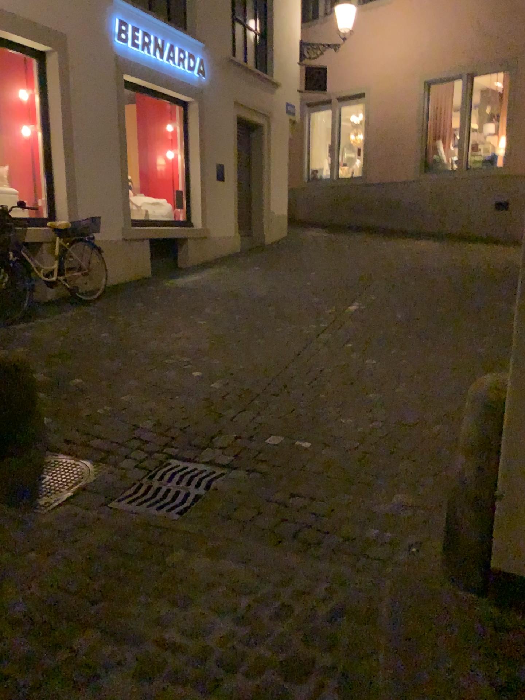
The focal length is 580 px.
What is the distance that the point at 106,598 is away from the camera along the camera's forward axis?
199 cm

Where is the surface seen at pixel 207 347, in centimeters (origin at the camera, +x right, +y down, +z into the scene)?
(-45, 4, 485)

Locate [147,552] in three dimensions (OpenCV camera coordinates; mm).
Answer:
(-441, 815, 2252)

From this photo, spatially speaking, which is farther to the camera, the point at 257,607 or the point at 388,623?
the point at 257,607

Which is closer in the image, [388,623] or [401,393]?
[388,623]

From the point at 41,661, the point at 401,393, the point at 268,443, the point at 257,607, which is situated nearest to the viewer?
the point at 41,661

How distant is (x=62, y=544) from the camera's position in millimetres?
2332

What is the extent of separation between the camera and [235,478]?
9.31ft

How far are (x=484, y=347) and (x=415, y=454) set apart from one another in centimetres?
186

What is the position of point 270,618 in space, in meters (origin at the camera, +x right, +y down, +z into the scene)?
(0.03, 0.88, 1.85)

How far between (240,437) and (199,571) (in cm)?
120

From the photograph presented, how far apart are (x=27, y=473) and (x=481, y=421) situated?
2.24 m

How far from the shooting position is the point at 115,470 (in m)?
2.97

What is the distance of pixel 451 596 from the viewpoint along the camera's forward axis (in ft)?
6.05

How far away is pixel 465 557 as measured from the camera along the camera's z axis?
1.96 metres

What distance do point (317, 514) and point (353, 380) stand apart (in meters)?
1.68

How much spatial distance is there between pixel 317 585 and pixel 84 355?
3.13m

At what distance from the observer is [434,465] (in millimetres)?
2764

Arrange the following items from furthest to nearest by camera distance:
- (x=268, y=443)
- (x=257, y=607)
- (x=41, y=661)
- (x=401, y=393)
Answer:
(x=401, y=393)
(x=268, y=443)
(x=257, y=607)
(x=41, y=661)

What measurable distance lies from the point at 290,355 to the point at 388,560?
2.65 m

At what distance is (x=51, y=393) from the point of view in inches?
153

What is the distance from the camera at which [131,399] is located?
381cm
